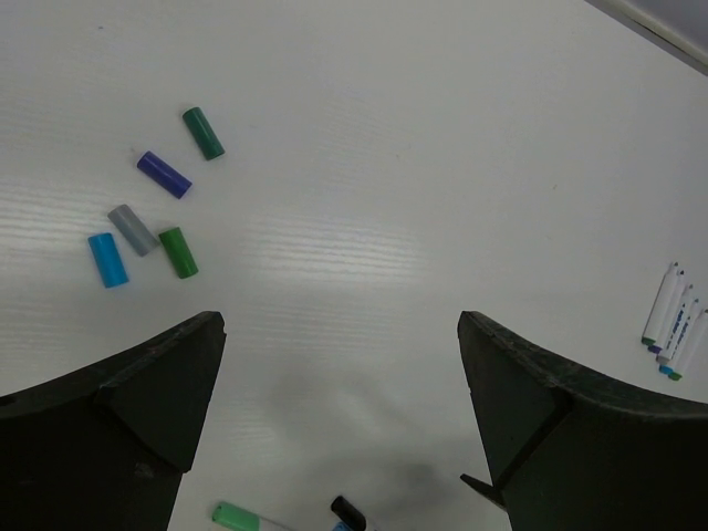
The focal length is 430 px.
I need to move sideways to line up with the green pen cap at pixel [173, 240], and the move is 4.0 inches left.
To reach the blue cap at pixel [102, 243], the hand has to go left.
For the fingertips to be even with the green pen cap at pixel [173, 240], the arm must advance 3.7 inches.
